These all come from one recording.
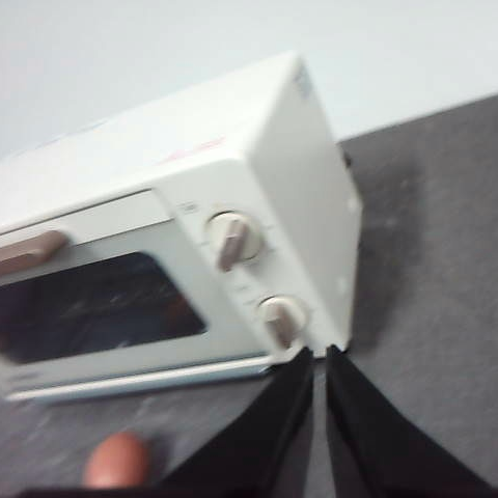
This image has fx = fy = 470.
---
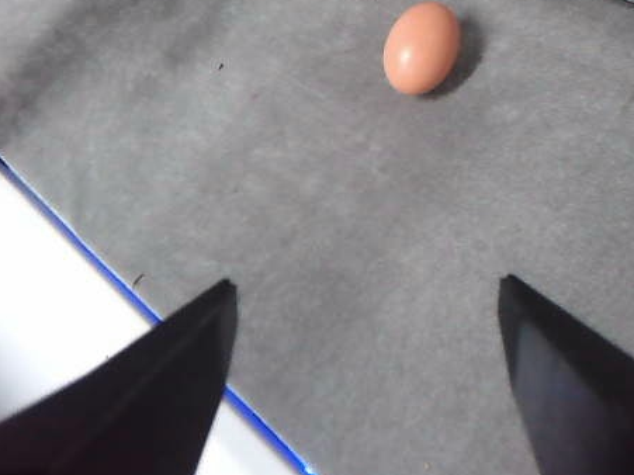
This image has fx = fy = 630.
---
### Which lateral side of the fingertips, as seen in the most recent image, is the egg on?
right

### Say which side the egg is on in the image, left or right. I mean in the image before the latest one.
left

